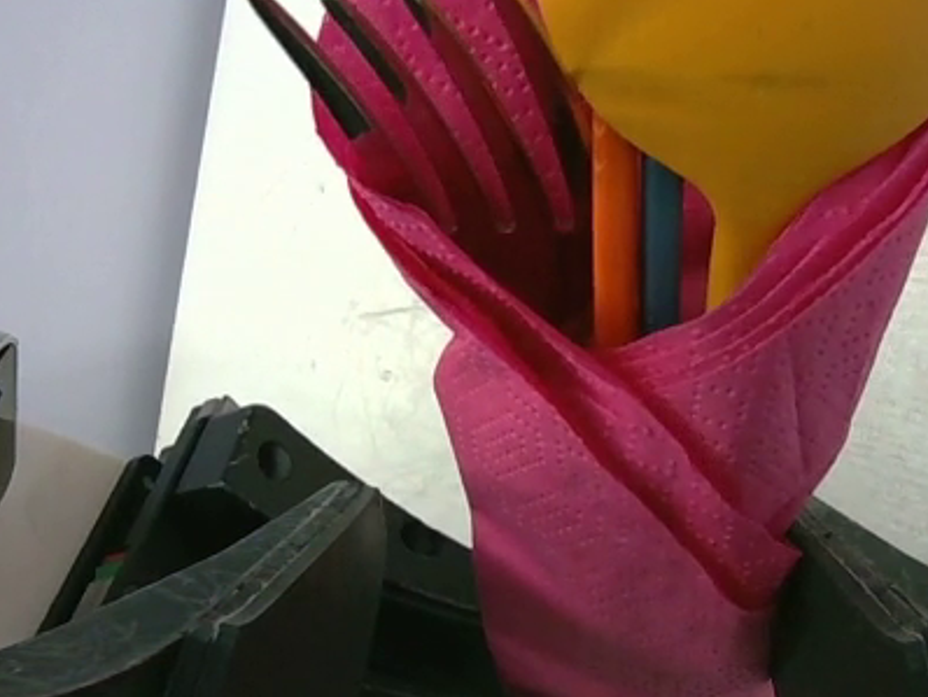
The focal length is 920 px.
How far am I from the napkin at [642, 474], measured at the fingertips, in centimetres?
4.8 centimetres
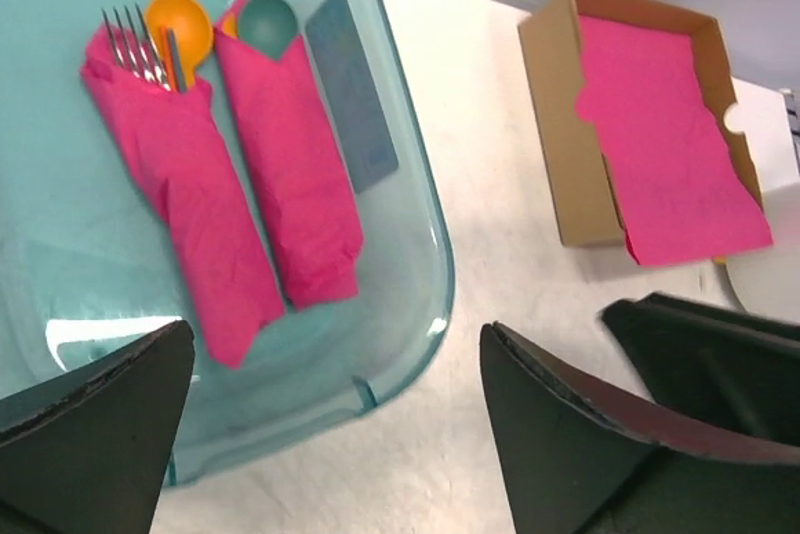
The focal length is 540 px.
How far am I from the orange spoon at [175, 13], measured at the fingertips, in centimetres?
27.5 centimetres
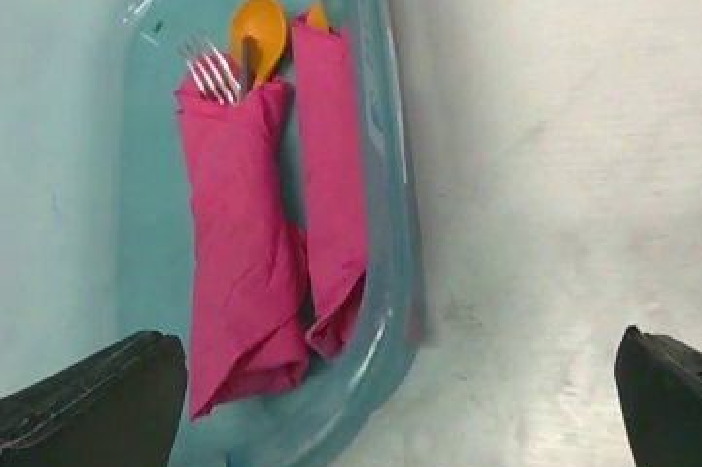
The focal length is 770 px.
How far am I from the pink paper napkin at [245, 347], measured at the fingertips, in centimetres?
19.9 centimetres
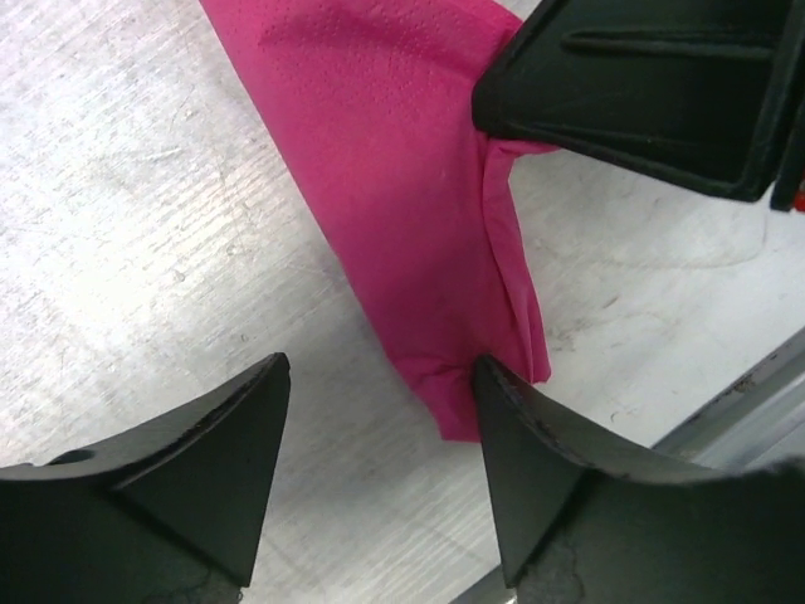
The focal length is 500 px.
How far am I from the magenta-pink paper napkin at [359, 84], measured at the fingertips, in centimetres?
8.0 centimetres
